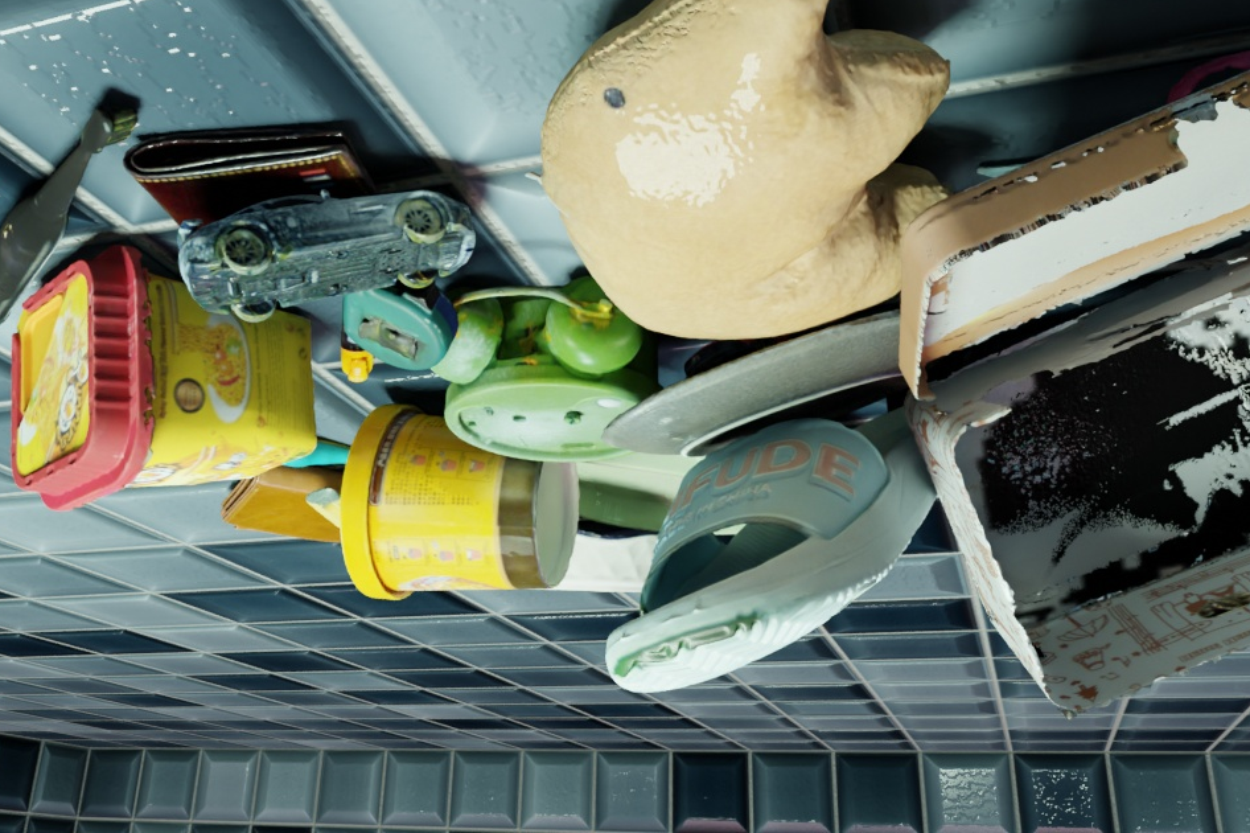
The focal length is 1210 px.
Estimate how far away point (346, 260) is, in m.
0.48
